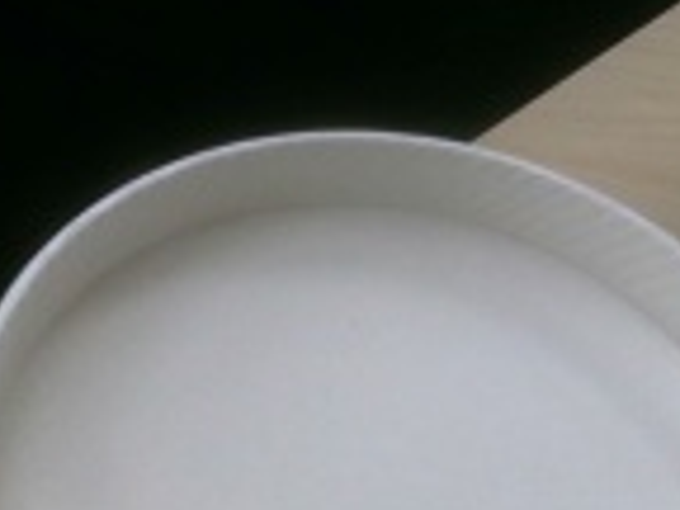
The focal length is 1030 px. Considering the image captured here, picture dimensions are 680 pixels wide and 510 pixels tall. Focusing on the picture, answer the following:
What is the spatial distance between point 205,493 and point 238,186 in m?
0.031

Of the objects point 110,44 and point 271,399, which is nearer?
point 271,399

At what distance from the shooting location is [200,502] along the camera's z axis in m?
0.080

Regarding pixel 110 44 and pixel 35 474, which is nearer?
pixel 35 474

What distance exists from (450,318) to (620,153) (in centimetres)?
39.2

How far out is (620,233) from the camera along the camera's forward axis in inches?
3.93

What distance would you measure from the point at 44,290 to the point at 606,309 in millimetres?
52

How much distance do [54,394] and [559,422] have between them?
0.142 feet

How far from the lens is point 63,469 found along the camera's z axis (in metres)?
0.078

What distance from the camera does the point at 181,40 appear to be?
2.143ft

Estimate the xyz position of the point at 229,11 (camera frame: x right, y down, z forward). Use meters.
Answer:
(-0.073, -0.153, 0.664)

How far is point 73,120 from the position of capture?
631mm

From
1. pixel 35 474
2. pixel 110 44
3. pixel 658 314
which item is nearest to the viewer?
pixel 35 474

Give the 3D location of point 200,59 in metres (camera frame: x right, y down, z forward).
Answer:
(-0.091, -0.124, 0.661)

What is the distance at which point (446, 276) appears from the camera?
0.326 ft

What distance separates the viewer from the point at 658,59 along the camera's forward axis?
530 millimetres

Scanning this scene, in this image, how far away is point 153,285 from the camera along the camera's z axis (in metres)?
0.091

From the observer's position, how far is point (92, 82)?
0.632 meters

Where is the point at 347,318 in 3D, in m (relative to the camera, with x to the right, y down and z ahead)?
(0.000, 0.006, 0.094)

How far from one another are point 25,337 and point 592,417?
4.9 centimetres

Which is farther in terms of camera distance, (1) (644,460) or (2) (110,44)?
(2) (110,44)

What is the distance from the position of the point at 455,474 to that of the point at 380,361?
0.012 m

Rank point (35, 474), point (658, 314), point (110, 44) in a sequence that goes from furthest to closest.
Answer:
1. point (110, 44)
2. point (658, 314)
3. point (35, 474)
